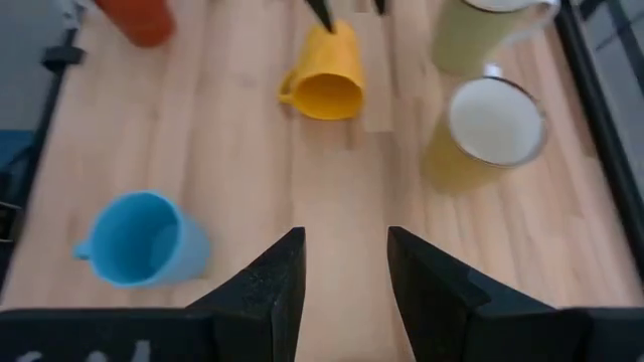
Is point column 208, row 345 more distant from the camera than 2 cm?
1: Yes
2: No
1
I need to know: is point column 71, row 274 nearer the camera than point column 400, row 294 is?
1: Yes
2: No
2
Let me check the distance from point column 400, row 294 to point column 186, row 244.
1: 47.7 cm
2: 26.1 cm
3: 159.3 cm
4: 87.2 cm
2
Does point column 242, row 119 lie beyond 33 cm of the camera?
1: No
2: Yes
2
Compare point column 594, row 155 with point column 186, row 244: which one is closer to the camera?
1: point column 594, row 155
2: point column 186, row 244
2
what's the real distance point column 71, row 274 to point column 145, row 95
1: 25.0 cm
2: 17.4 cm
1
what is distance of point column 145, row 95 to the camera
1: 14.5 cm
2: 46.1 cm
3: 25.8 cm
2
